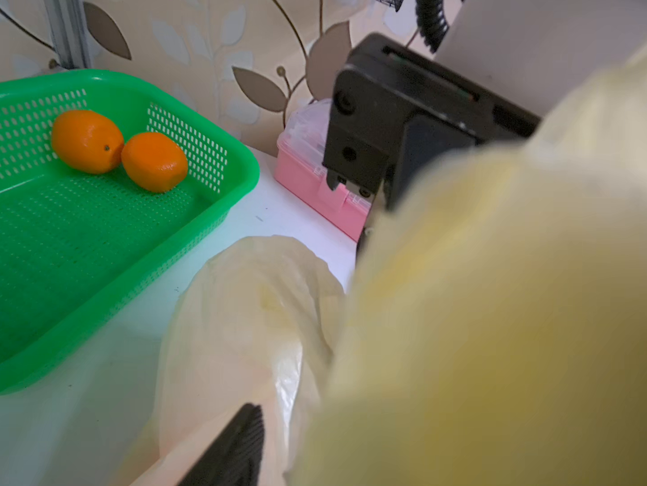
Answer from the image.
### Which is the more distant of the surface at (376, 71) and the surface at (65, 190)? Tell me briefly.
The surface at (65, 190), I'd say.

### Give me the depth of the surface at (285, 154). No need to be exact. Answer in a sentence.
That's 53 cm.

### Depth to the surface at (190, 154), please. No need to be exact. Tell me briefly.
About 47 cm.

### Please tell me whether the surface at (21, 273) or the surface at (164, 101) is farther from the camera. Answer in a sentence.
It would be the surface at (164, 101).

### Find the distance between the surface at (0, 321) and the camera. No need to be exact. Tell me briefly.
32 cm from the camera.

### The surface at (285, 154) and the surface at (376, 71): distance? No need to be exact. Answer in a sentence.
That's roughly 45 cm.

